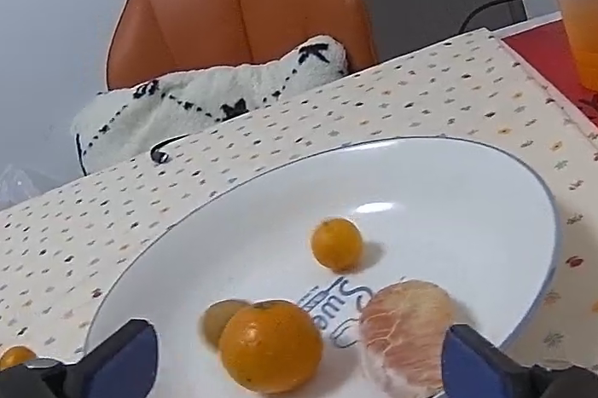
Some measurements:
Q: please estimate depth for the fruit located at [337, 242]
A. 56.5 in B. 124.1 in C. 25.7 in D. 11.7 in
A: D.
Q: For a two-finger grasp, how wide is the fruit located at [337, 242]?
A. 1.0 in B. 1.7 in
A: A.
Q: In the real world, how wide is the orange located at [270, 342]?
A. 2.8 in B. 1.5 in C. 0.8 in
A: B.
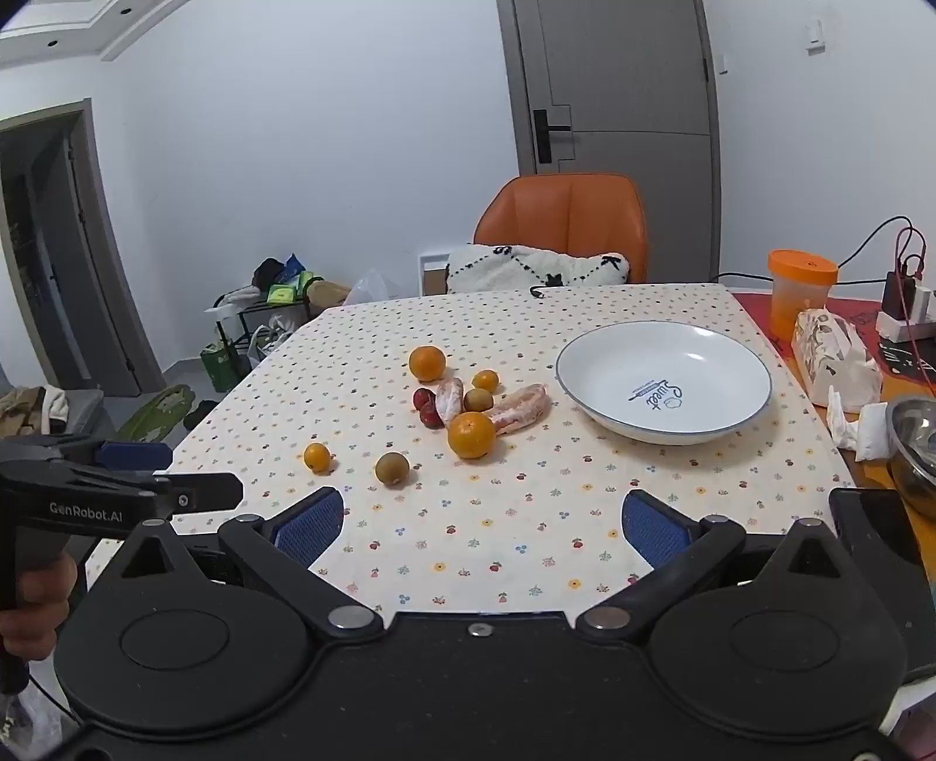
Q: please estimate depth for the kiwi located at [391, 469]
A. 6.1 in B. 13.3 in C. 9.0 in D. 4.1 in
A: B.
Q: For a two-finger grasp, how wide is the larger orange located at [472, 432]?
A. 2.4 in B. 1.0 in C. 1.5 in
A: C.
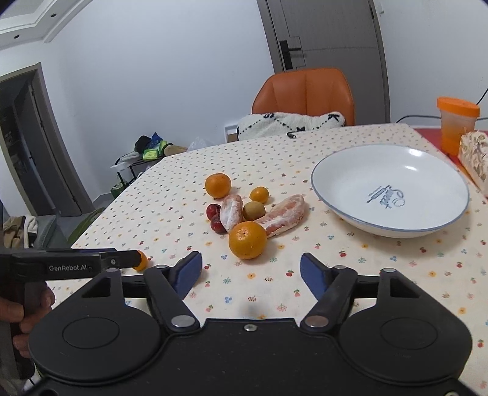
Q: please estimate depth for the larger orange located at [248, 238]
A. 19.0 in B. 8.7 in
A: B.
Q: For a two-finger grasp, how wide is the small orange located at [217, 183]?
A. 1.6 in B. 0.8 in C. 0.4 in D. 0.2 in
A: A.
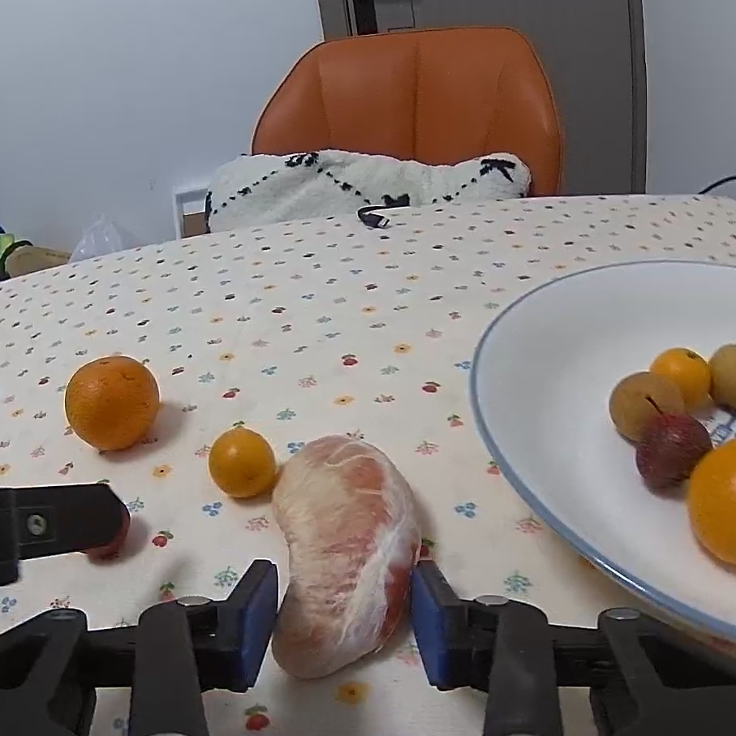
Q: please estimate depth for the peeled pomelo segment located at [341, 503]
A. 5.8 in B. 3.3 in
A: A.
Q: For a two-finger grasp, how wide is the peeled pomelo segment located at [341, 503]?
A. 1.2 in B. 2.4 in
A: A.
